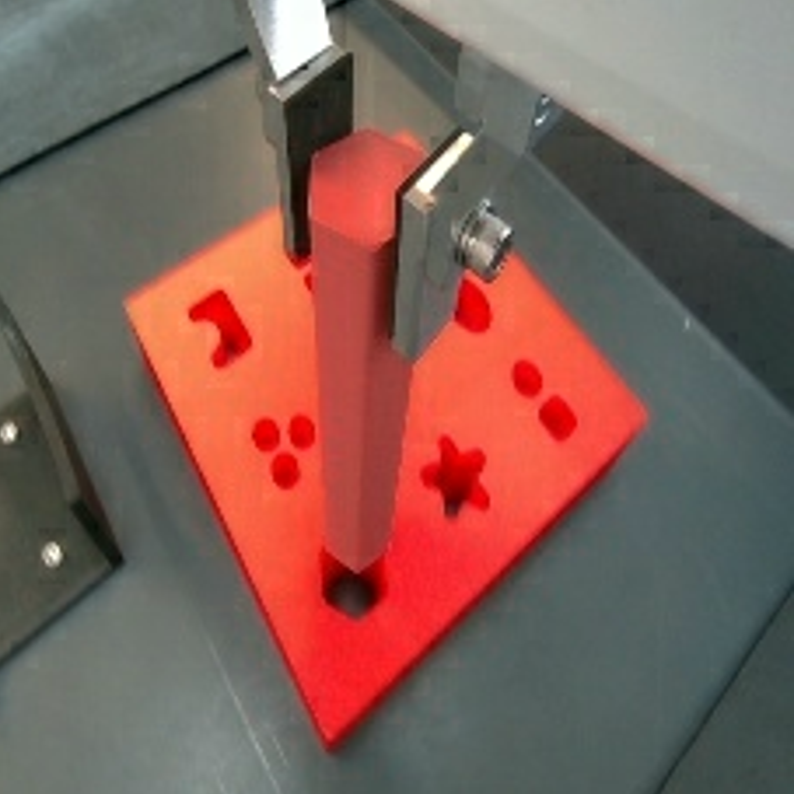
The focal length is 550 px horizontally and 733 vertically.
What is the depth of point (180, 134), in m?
0.478
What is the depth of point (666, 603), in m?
0.321
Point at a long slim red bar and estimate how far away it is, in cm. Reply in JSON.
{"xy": [362, 383], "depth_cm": 15.6}
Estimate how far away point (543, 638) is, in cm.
31.1
